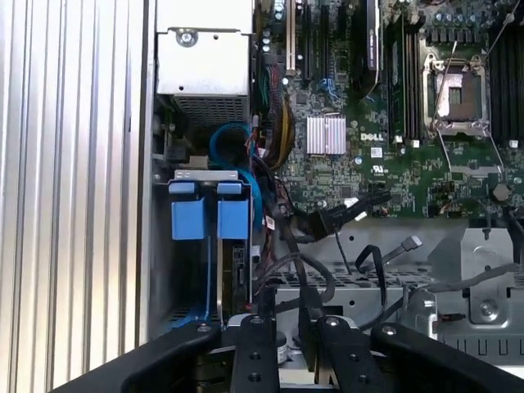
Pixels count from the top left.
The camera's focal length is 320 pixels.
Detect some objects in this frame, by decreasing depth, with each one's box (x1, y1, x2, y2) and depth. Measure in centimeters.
- cpu socket: [422, 53, 504, 177]; 37.4 cm
- green motherboard: [279, 0, 524, 217]; 37.0 cm
- silver heat sink: [306, 115, 346, 155]; 36.0 cm
- black cable: [295, 235, 315, 244]; 35.5 cm
- black cable connector: [305, 190, 391, 242]; 35.2 cm
- black cable: [355, 245, 387, 331]; 30.7 cm
- blue cable: [210, 122, 263, 230]; 29.1 cm
- black cable: [252, 155, 277, 196]; 28.7 cm
- black cable: [418, 263, 520, 293]; 25.1 cm
- blue plastic latch: [217, 201, 249, 240]; 22.5 cm
- blue plastic latch: [171, 198, 206, 241]; 22.4 cm
- blue plastic latch: [217, 183, 242, 195]; 22.0 cm
- silver heat sink: [156, 0, 253, 127]; 22.0 cm
- blue plastic latch: [169, 182, 196, 194]; 22.0 cm

